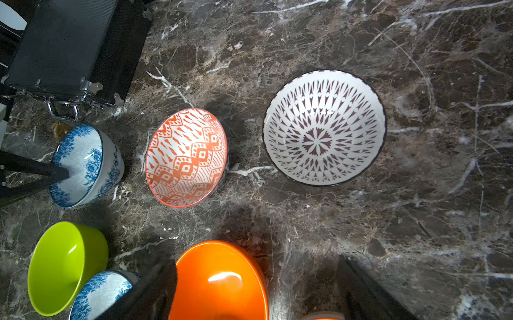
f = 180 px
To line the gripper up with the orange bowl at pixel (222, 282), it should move 4.0 centimetres left and 13.0 centimetres down.
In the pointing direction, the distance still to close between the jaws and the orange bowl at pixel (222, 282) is 7.3 centimetres.
